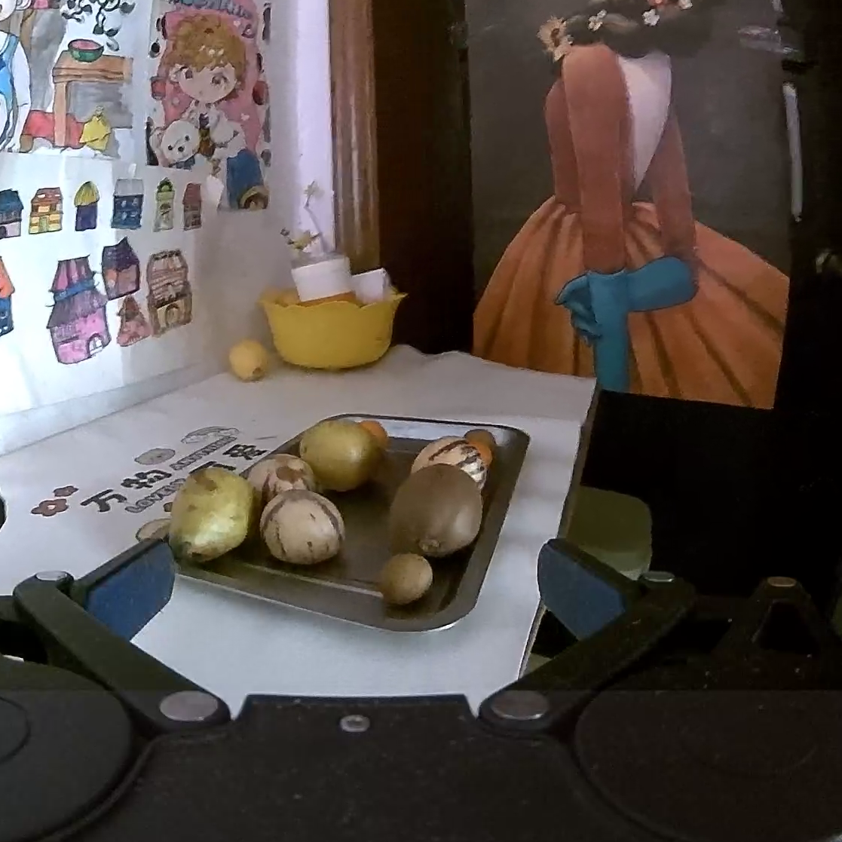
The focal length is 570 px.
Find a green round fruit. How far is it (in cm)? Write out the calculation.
Location: (340, 454)
Opposite edges: (320, 423), (364, 483)
Span in pixels = sqrt((364 - 320)^2 + (483 - 423)^2) = 74 px
Physical span: about 5.6 cm
Depth = focal length * physical span / span in pixels = 570 * 5.6 / 74 = 43.1 cm
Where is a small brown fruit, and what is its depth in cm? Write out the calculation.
Location: (406, 577)
Opposite edges: (381, 580), (433, 580)
Span in pixels = 433 - 381 = 52 px
Physical span: about 2.7 cm
Depth = focal length * physical span / span in pixels = 570 * 2.7 / 52 = 29.6 cm
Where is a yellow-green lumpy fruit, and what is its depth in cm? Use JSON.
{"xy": [212, 515], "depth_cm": 31.8}
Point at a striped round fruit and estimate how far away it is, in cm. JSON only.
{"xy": [302, 526], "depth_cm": 32.2}
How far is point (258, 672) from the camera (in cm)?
24.3
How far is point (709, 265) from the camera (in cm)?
81.0
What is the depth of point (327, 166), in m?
0.856
